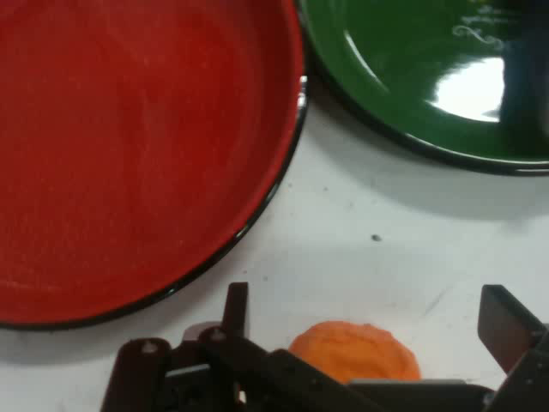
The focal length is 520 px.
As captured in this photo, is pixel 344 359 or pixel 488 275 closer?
pixel 344 359

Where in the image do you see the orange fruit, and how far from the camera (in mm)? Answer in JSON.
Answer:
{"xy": [356, 351], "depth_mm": 213}

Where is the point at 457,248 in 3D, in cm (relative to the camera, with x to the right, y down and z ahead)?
(9.0, 2.1, 25.6)

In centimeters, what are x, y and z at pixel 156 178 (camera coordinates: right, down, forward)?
(-6.2, -1.4, 27.1)

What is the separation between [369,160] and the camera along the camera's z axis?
0.889ft

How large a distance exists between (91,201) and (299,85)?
122 millimetres

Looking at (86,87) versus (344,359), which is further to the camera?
(86,87)

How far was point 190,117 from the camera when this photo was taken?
0.911ft

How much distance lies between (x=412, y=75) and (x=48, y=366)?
236mm

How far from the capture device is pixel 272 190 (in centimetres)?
23.5

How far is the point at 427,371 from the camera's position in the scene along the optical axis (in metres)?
0.24

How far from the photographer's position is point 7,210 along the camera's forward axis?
0.27 meters

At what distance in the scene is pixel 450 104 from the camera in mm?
269

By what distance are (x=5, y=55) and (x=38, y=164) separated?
0.07m

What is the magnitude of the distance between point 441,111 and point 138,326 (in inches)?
7.41

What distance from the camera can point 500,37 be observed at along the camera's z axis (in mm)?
276

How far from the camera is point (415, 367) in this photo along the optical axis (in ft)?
0.75
